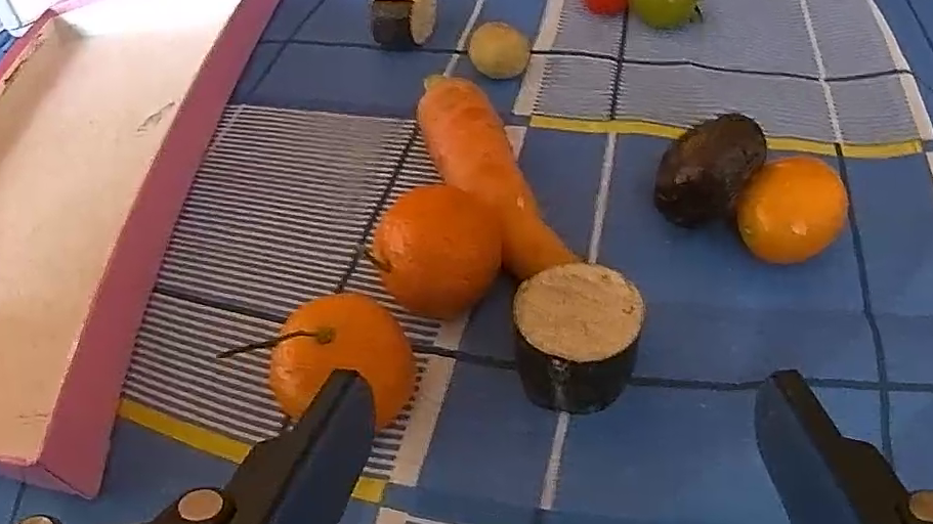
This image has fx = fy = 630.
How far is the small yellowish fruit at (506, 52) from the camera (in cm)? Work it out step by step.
Physical size ≈ 2.8 cm
Endpoints: (468, 43), (530, 59)
Apparent size = √((530 - 468)² + (59 - 43)²) = 64 px
Depth = focal length · physical size / apparent size = 630 · 2.8 / 64 = 27.6 cm
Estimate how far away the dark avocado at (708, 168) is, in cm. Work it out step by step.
Physical size ≈ 4.2 cm
Endpoints: (675, 224), (741, 114)
Apparent size = √((741 - 675)² + (224 - 114)²) = 128 px
Depth = focal length · physical size / apparent size = 630 · 4.2 / 128 = 20.7 cm
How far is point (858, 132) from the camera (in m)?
0.243
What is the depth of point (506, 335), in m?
0.186
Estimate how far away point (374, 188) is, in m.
0.232
